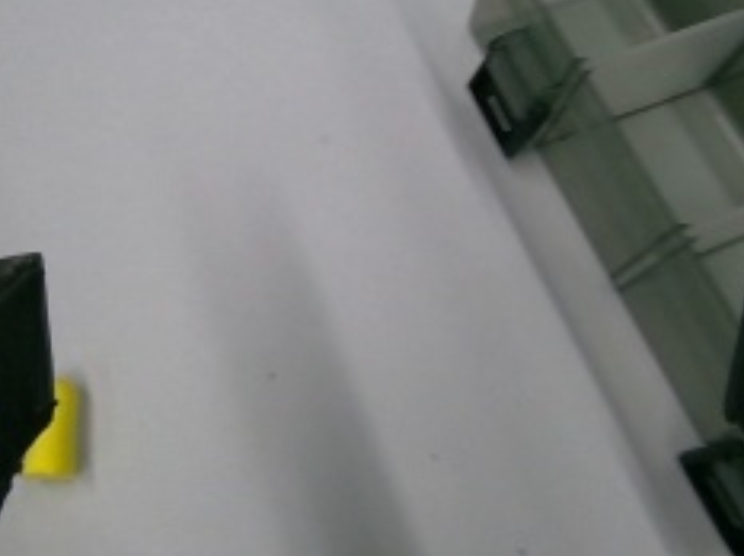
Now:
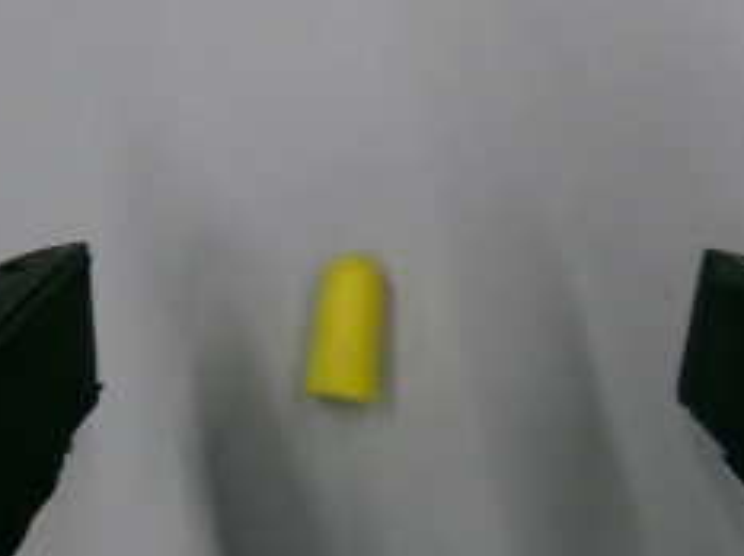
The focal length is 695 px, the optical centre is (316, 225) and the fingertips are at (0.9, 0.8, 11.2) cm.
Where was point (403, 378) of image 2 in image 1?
[99, 458]
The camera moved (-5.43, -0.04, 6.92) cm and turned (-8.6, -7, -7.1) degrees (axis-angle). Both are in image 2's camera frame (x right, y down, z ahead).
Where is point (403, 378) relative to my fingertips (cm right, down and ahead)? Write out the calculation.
Same point in image 1: (99, 458)
Lens distortion: small
Corrected for the turn = (99, 458) rotated by (8.6, 7, 7.1) degrees = (176, 320)
Parallax in x = 176 - 403 = -227 px
Pixels from centre = 176 - 316 = -140 px
Depth = (focal length × move right - pixels from centre × move ahead) / parallax = (695 × (-5.43) - (-140) × 6.92) / (-227) = (-3773.85 - (-968.8)) / (-227) = -2805.05 / (-227) = 12.4 cm
Right of the camera = (x - centre x) × depth / focal length = (403 - 316) × 12.4 / 695 = 1.6 cm
Down from the camera = (y - centre y) × depth / focal length = (378 - 225) × 12.4 / 695 = 2.7 cm
Offset = (right, down, depth) - fingertips = (1.6, 2.7, 12.4) - (0.9, 0.8, 11.2) = (0.7, 1.9, 1.2) cm
Would closing now pinch that exact spot? no
